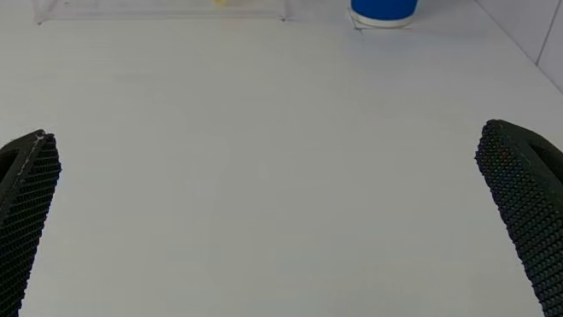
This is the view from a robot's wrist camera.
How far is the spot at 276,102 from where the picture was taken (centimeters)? 40.6cm.
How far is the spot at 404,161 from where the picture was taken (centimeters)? 35.8cm.
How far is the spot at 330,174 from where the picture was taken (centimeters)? 34.3cm.
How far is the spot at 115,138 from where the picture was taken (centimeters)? 36.1cm.
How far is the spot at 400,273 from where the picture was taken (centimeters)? 28.3cm.
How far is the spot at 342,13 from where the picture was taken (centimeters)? 54.1cm.
